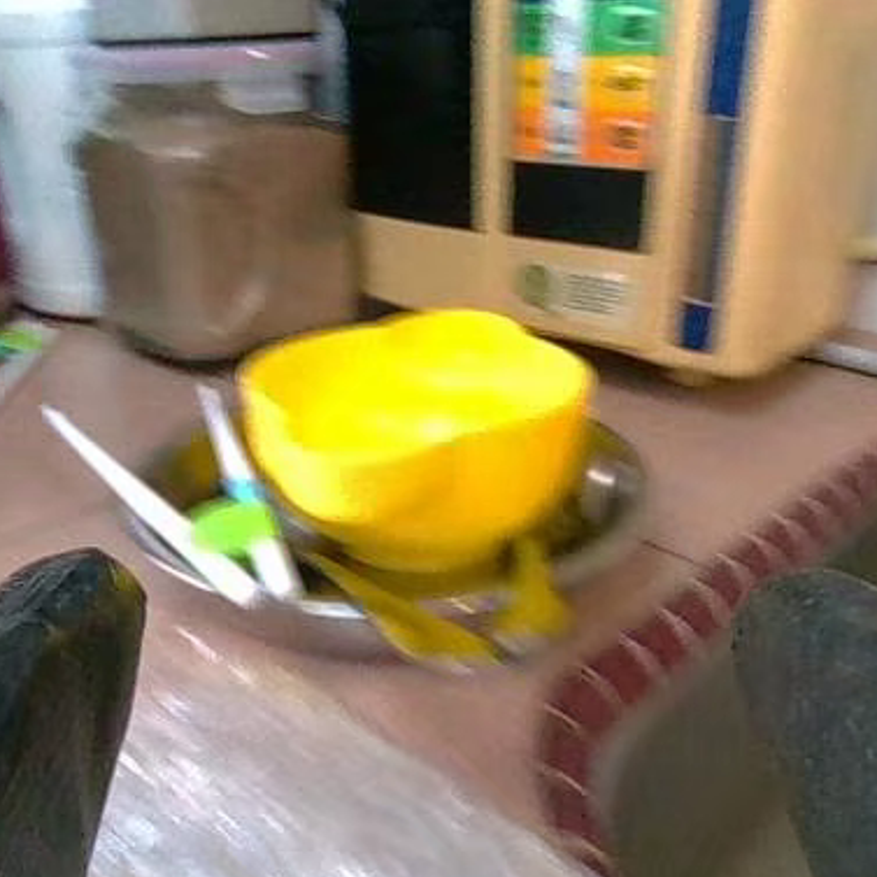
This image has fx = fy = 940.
Query: Let's figure out how wide the yellow bowl is.
Result: About 9.2 centimeters
Query: Judging from the image, how far is the shallow round steel dish at pixel x=587, y=536 from the yellow bowl at pixel x=447, y=473?
Result: About 4.6 centimeters
